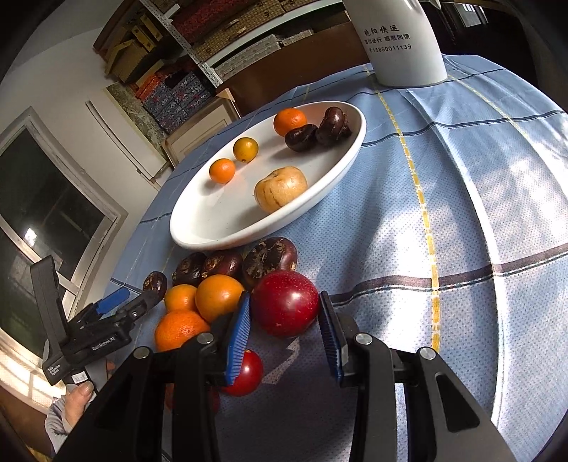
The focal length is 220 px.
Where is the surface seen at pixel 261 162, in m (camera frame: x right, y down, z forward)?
(-0.032, -0.105, 0.277)

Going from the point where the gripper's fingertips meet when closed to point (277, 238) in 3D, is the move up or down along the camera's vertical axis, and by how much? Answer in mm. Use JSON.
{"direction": "up", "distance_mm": 39}

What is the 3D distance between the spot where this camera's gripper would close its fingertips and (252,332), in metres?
0.039

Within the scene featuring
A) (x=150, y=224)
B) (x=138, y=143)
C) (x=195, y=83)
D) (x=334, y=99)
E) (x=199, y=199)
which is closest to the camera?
(x=199, y=199)

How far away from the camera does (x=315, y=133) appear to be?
206 millimetres

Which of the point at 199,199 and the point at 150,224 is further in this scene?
the point at 150,224

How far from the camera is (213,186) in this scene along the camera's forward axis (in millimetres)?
304

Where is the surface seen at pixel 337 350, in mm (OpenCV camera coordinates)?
(19, 40, 72)

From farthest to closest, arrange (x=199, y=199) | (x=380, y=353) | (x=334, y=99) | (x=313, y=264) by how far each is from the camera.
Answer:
1. (x=334, y=99)
2. (x=199, y=199)
3. (x=313, y=264)
4. (x=380, y=353)

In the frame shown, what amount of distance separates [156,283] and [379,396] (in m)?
0.218

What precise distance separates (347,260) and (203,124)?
4.348 feet

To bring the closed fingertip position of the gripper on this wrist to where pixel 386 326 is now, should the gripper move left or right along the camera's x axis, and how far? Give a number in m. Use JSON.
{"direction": "right", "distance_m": 0.051}

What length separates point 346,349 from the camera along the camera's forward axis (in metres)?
0.072

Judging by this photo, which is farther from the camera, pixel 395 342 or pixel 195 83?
pixel 195 83

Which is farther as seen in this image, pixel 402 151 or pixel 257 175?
pixel 257 175

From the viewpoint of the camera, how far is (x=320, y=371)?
10.5 centimetres

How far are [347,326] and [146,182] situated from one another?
5.107 feet

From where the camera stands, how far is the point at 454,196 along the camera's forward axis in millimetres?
119

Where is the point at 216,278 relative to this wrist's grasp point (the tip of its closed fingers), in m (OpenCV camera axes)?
(-0.050, -0.011, 0.019)

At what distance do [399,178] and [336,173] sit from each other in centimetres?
5.8

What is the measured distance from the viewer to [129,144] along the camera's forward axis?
108.4 cm

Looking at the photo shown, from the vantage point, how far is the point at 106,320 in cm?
13.7

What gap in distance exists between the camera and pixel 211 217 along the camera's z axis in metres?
0.251

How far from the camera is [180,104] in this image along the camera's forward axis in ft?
3.727

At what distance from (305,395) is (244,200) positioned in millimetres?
198

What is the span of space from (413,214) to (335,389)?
4.69 inches

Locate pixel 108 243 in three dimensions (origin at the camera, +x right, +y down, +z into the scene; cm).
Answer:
(-104.6, 0.6, 98.2)
